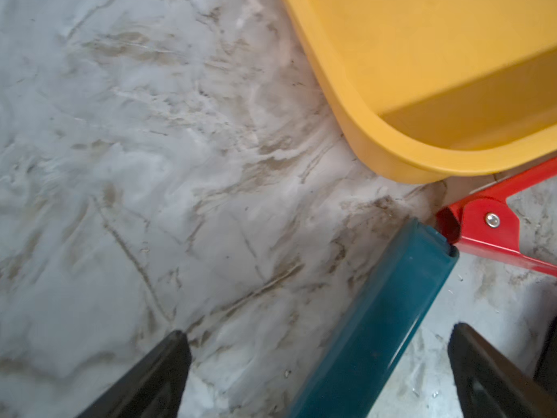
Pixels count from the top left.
Query: For alignment with the shallow yellow plastic tray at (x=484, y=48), how should the TCP move sideways and vertically in the tool frame?
1. left by 11.3 centimetres and up by 8.4 centimetres
2. left by 11.3 centimetres and down by 8.4 centimetres
3. right by 11.3 centimetres and down by 8.4 centimetres
4. right by 11.3 centimetres and up by 8.4 centimetres
Result: 4.
Query: What depth does the camera see the shallow yellow plastic tray at?
1. 18.0 centimetres
2. 34.3 centimetres
Result: 1.
